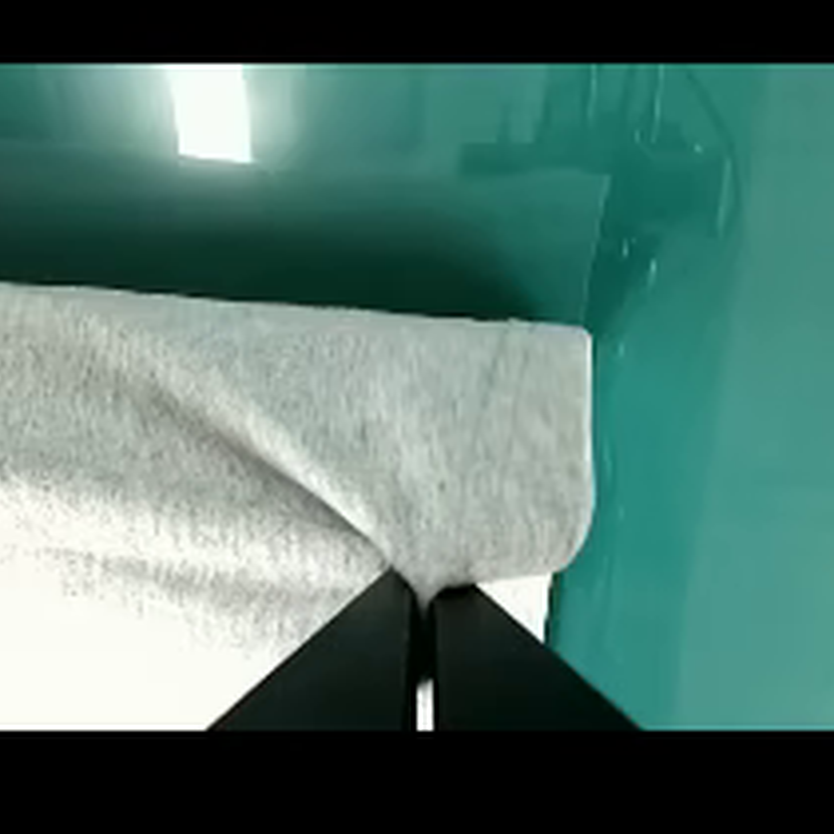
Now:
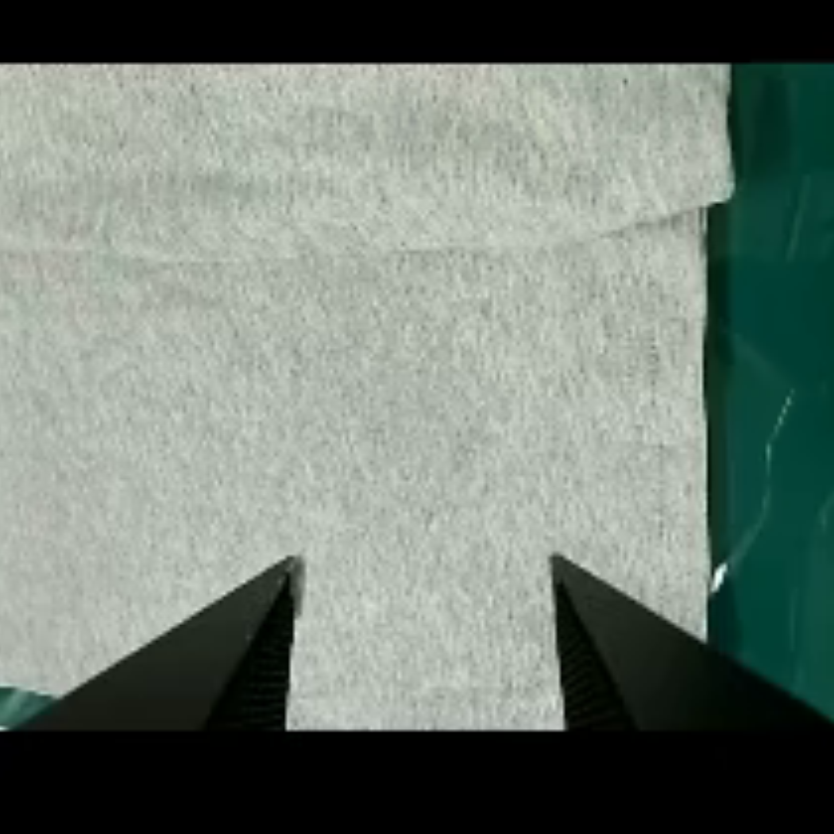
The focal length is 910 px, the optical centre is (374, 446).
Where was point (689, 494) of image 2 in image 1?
hidden
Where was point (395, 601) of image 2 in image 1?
hidden
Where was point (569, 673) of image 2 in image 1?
on the gripper
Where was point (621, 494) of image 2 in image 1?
hidden
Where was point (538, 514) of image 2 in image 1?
hidden
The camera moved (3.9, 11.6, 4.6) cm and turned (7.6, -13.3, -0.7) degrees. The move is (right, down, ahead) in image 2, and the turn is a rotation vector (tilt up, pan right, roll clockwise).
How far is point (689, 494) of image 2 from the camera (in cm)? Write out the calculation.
Match in image 1: hidden, so can't triangulate
Estimated depth ≈ 30.0 cm
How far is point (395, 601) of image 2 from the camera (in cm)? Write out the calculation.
Match in image 1: hidden, so can't triangulate
Estimated depth ≈ 35.5 cm
